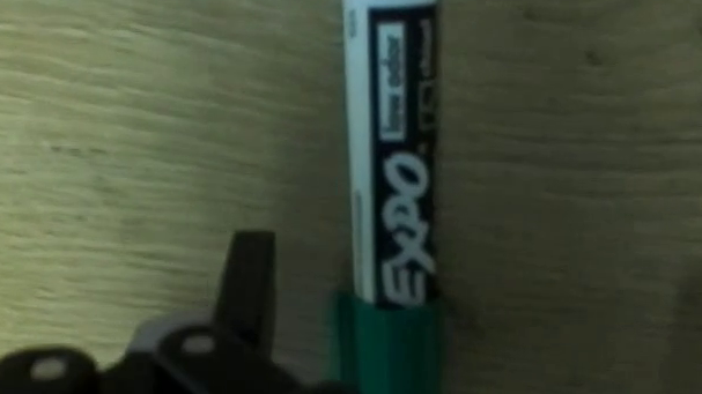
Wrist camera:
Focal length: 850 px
The estimated length of the label near (404, 25) is 6.1 cm.
